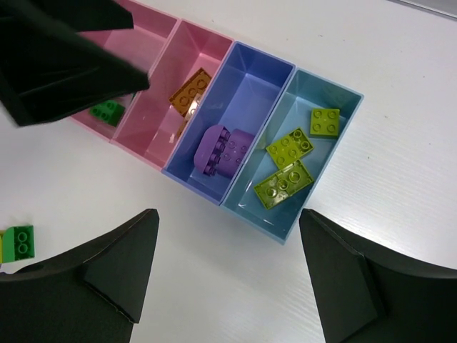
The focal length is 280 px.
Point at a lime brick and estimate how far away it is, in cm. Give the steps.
Position in the image: (294, 178)
Endpoints: (259, 199), (306, 170)
Span in the image = √((306 - 259)² + (199 - 170)²) = 55 px
Real span ≈ 6.3 cm
Distance from the camera = focal length × real span / span in the image = 280 × 6.3 / 55 = 32.1 cm
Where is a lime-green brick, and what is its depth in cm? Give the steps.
Position in the image: (294, 146)
Endpoints: (273, 159), (307, 138)
Span in the image = √((307 - 273)² + (159 - 138)²) = 40 px
Real span ≈ 4.8 cm
Distance from the camera = focal length × real span / span in the image = 280 × 4.8 / 40 = 33.6 cm
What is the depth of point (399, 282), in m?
0.064
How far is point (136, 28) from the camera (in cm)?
41.5
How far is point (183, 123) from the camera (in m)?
0.367
